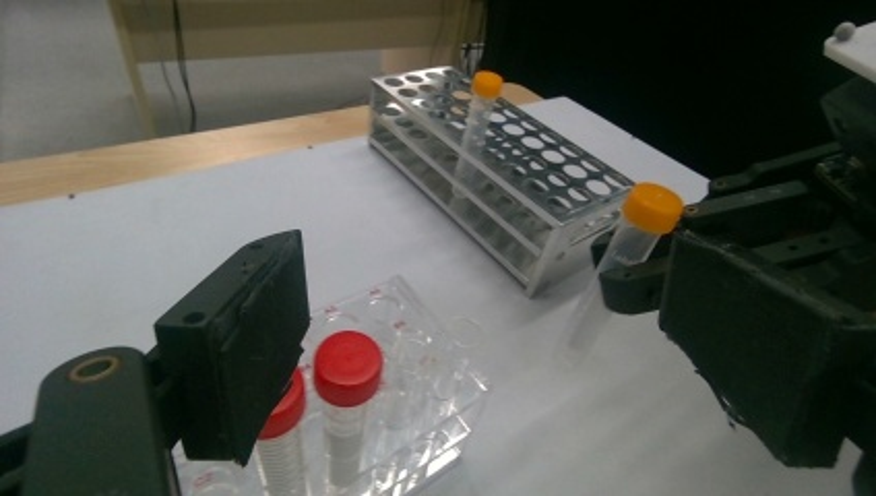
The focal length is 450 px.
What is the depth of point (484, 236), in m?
0.364
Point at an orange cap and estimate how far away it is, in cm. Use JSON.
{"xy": [651, 209], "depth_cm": 16.9}
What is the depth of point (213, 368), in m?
0.065
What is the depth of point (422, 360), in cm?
20.3
